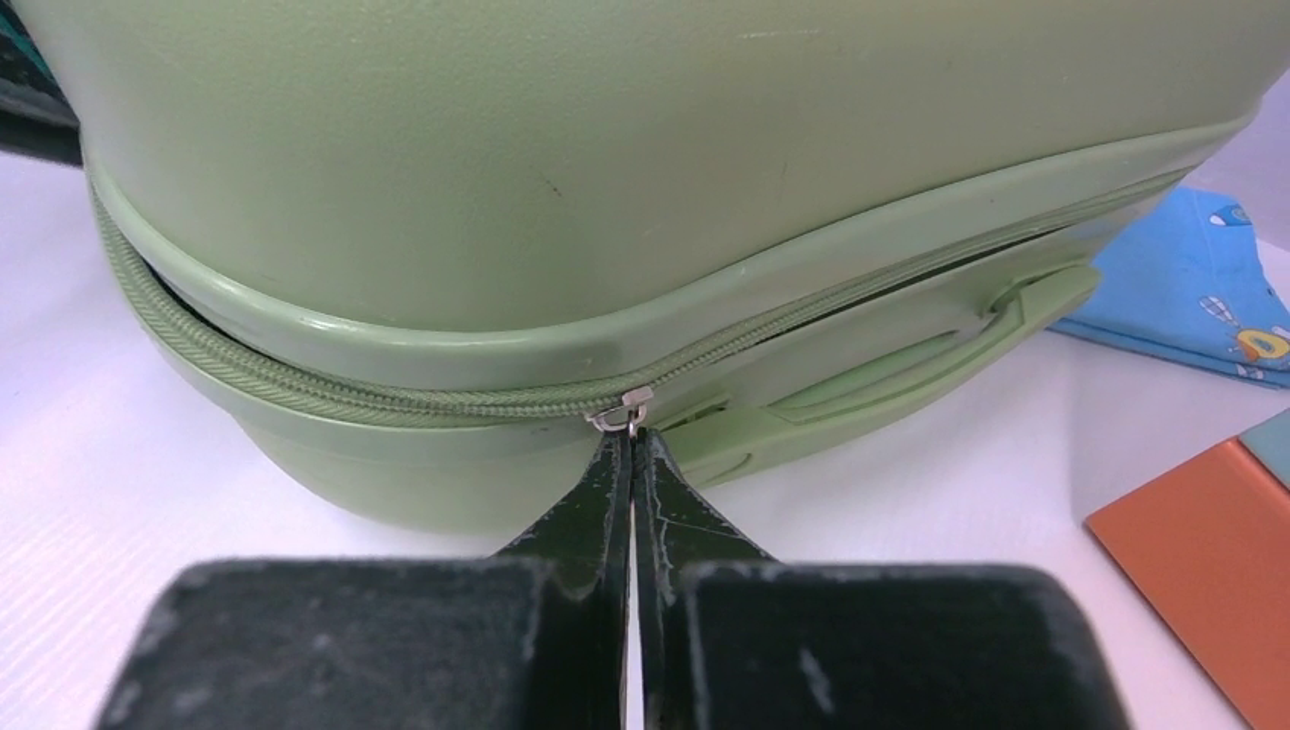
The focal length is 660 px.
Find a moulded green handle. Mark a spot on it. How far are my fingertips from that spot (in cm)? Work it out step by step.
Where the fingertips would meet: at (634, 441), depth ≈ 15.0 cm
Moulded green handle: at (746, 440), depth ≈ 19.2 cm
Ahead = object depth - fingertip depth = 19.2 - 15.0 = 4.2 cm
Right of the fingertips ≈ 3.2 cm
Down from the fingertips ≈ 0.4 cm
Total distance = sqrt(ahead^2 + right^2 + down^2) = sqrt(4.2^2 + 3.2^2 + 0.4^2) = 5.3 cm
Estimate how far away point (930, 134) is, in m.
0.140
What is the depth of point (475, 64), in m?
0.088
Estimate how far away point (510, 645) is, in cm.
3.1
